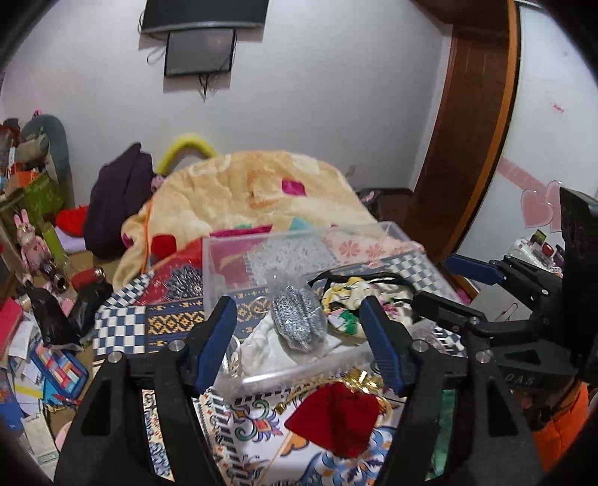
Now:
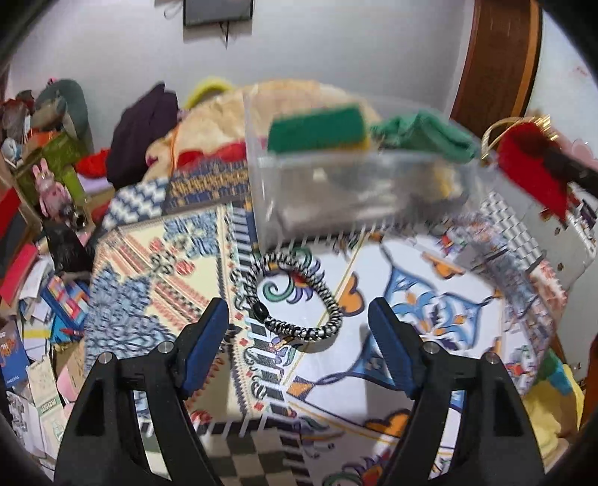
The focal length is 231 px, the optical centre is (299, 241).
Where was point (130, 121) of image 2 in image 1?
[105, 186]
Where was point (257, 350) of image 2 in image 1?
[235, 470]
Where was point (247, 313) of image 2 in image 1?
[225, 447]
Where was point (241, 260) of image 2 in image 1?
[217, 409]
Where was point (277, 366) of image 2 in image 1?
[249, 479]
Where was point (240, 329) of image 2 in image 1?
[222, 457]
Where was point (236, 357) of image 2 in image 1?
[222, 473]
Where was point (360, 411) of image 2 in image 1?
out of view
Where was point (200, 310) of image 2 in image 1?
hidden
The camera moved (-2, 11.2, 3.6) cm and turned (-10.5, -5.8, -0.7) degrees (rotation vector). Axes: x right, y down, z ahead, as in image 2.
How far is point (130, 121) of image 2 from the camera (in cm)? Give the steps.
Same point in image 1: (105, 186)
Lens distortion: too large to triangulate
Estimated depth ≈ 54.7 cm
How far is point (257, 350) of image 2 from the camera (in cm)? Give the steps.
Same point in image 1: (235, 470)
Lens distortion: too large to triangulate
Estimated depth ≈ 12.3 cm
